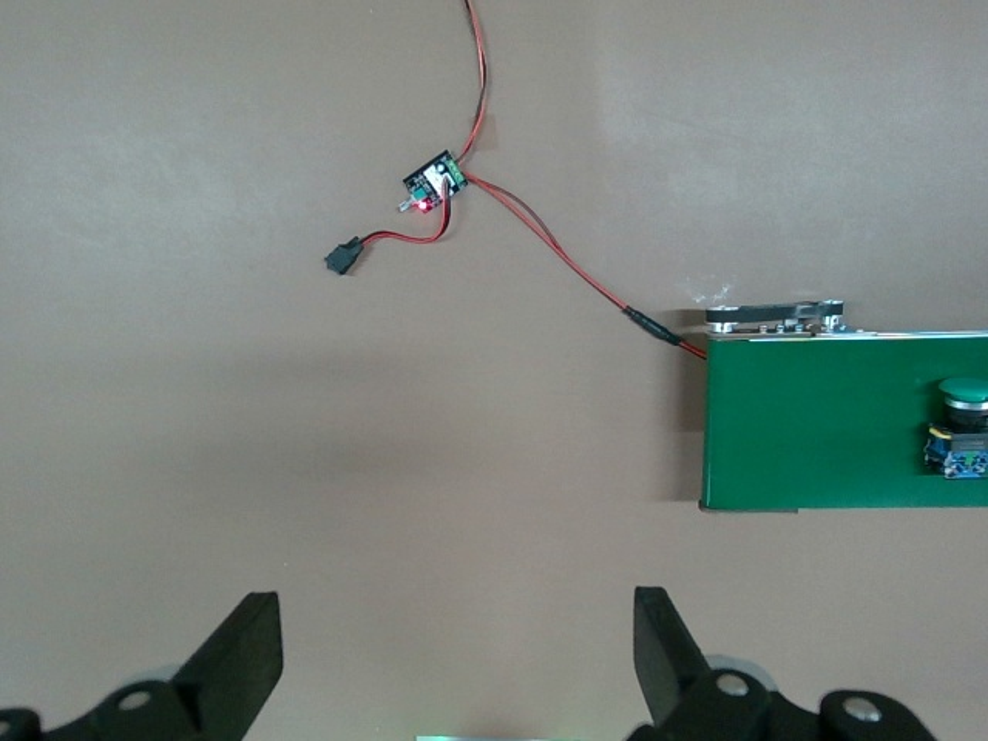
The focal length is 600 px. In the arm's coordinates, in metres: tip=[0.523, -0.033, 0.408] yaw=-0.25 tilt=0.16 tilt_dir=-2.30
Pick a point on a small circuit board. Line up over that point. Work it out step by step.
Small circuit board: pixel (437, 176)
Where the gripper would land: (519, 344)
Error right in the picture ≈ -0.071 m
Error up in the picture ≈ 0.152 m
Picture right, in the arm's axes = (cos(yaw), sin(yaw)) = (cos(-0.25), sin(-0.25)) = (0.969, -0.247)
Picture up, in the arm's axes = (-sin(yaw), cos(yaw)) = (0.247, 0.969)
Move = error right × picture right + error up × picture up = -0.071 × (0.969, -0.247) + 0.152 × (0.247, 0.969) = (-0.031, 0.165) m
Target = tip + move = (0.523, -0.033) + (-0.031, 0.165) = (0.492, 0.132) m
Distance to move = √((-0.031)² + 0.165²) = 0.168 m
Lined up before the move (within 0.02 m)? 0.168 ≥ 0.02, so no
